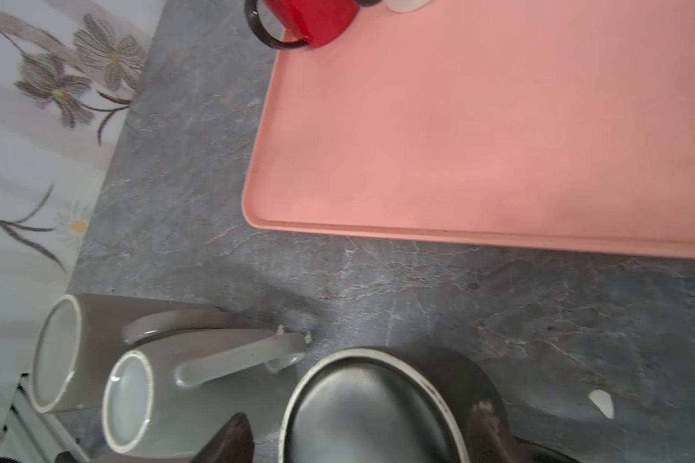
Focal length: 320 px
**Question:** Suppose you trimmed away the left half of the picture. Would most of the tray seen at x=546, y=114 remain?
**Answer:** yes

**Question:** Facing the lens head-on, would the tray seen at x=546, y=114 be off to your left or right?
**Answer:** left

